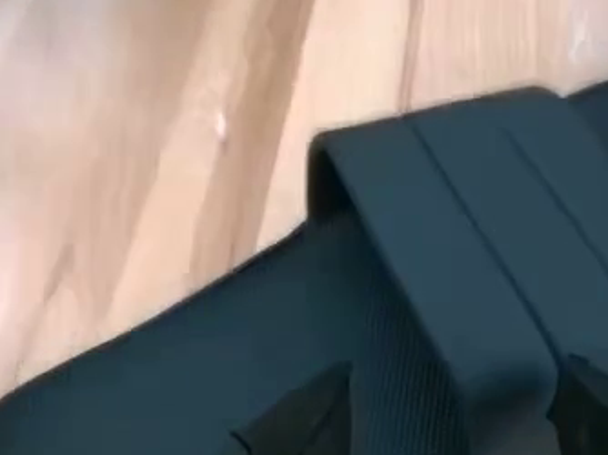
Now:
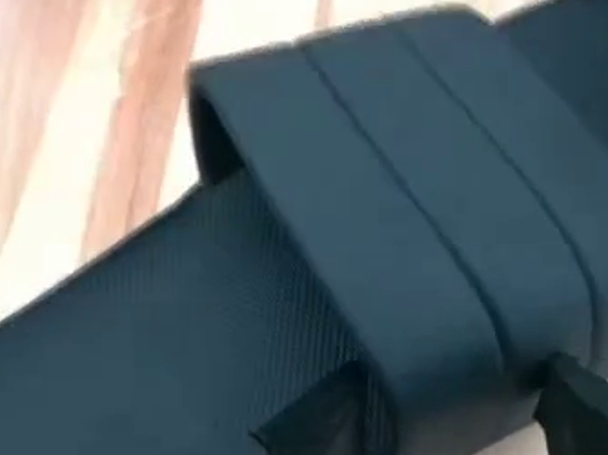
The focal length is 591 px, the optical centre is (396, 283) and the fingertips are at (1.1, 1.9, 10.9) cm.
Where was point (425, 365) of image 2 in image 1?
[493, 385]
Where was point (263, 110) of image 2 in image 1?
[379, 174]
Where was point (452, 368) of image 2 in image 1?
[516, 390]
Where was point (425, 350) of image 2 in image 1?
[493, 371]
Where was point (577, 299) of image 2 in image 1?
out of view
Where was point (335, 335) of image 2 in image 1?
[422, 359]
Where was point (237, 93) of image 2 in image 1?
[355, 156]
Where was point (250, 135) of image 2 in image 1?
[363, 189]
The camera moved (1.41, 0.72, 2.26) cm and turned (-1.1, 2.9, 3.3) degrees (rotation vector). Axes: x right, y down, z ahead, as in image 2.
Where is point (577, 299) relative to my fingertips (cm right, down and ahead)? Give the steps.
In image 1: out of view, so can't triangulate
Estimated depth ≈ 10.6 cm
Right of the camera = (x - centre x) · depth / focal length = (577 - 396) · 10.6 / 591 = 3.2 cm
Down from the camera = (y - centre y) · depth / focal length = (299 - 283) · 10.6 / 591 = 0.3 cm
Offset = (right, down, depth) - fingertips = (3.2, 0.3, 10.6) - (1.1, 1.9, 10.9) = (2.1, -1.6, -0.3) cm
Would the fingertips close on that exact spot? maybe
